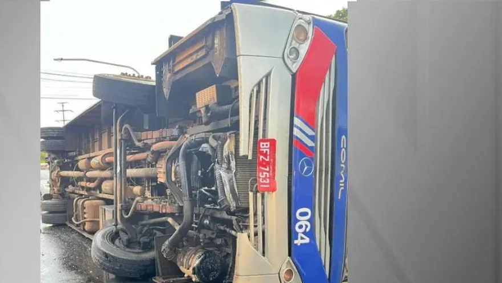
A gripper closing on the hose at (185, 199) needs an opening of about 0.08m.
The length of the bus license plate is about 0.38m.
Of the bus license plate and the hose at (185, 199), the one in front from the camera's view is the bus license plate.
